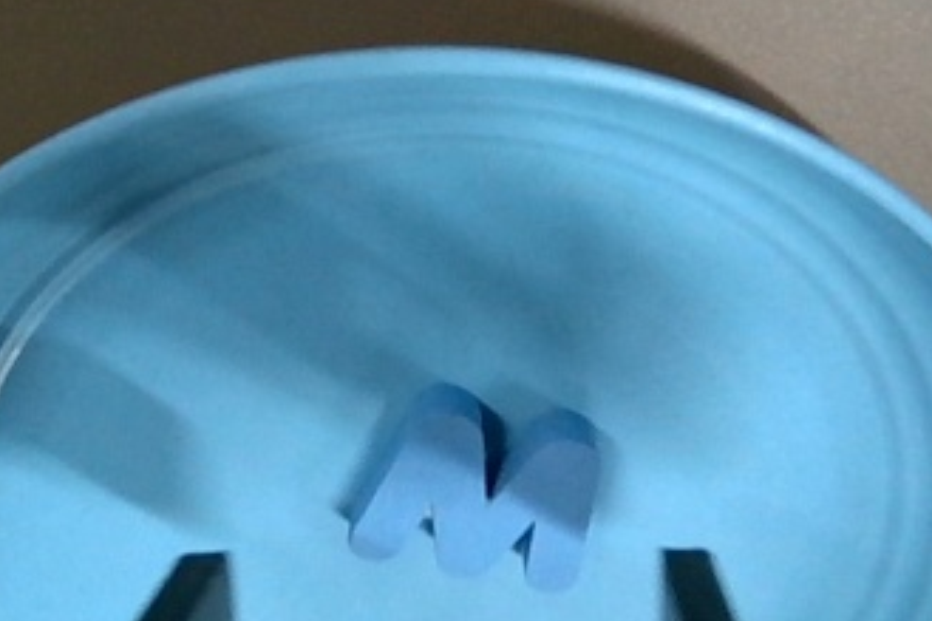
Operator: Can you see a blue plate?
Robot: yes
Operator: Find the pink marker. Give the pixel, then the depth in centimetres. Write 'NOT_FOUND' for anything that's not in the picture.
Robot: NOT_FOUND
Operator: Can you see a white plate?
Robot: no
